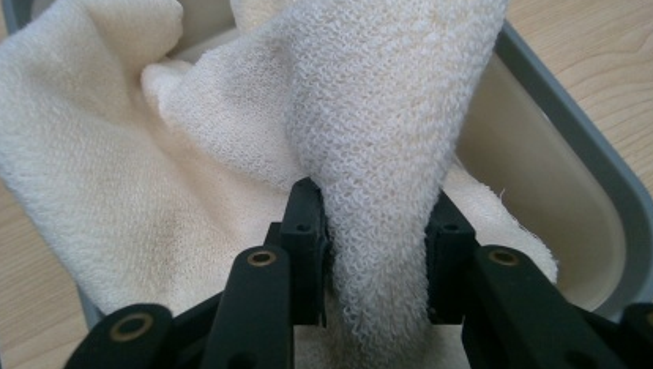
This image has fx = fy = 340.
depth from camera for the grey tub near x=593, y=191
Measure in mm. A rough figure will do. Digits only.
133
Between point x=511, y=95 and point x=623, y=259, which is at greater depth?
point x=511, y=95
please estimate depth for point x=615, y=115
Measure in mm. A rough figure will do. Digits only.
226
